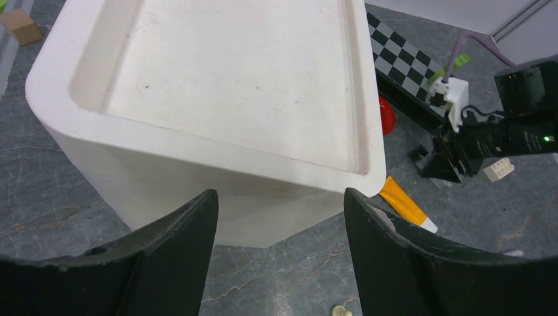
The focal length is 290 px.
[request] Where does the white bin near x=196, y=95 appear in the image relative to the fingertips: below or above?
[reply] Above
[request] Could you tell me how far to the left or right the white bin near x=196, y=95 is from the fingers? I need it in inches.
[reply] Left: 2.1 in
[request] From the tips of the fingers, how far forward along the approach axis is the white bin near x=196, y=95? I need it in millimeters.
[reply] 65 mm
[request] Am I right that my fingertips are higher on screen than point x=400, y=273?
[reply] Yes
